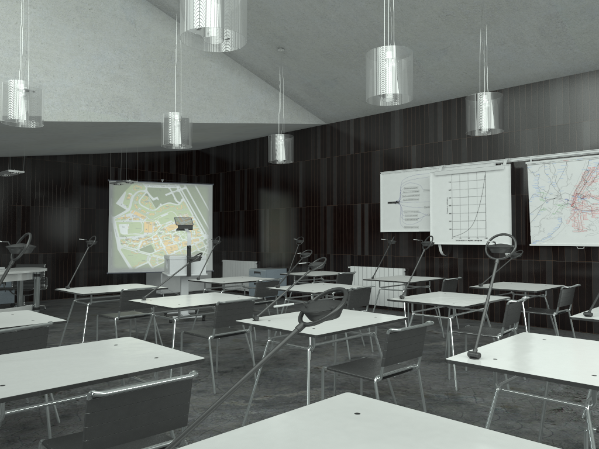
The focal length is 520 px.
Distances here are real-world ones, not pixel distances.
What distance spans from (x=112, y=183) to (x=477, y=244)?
6068mm

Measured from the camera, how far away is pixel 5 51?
18.6 ft

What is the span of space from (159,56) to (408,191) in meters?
4.17

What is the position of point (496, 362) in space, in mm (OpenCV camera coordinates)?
(824, 579, 2171)

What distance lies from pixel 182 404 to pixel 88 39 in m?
5.72

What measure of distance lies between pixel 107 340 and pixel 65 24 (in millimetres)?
4941

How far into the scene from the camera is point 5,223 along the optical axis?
922cm

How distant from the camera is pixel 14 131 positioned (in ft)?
21.0

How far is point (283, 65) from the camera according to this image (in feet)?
25.6

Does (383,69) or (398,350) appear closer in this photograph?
(398,350)

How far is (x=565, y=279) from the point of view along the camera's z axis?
6.58 meters

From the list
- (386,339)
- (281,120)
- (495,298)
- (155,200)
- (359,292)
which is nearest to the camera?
(386,339)

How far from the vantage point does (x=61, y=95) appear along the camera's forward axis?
19.9ft

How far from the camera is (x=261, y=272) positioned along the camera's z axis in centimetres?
972

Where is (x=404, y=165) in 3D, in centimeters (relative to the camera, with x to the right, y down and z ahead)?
(168, -94, 828)

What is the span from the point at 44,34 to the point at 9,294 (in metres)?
4.77

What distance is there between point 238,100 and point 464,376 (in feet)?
17.6

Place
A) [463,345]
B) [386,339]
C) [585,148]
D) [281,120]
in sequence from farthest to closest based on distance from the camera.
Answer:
[281,120] → [585,148] → [463,345] → [386,339]

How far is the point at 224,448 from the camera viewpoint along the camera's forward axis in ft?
4.25

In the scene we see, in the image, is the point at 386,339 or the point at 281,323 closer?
the point at 386,339

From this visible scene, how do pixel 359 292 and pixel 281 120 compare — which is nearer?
pixel 359 292

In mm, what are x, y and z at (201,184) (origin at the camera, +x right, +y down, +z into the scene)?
(-2004, -820, 10609)

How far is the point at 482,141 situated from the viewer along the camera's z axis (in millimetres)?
7402
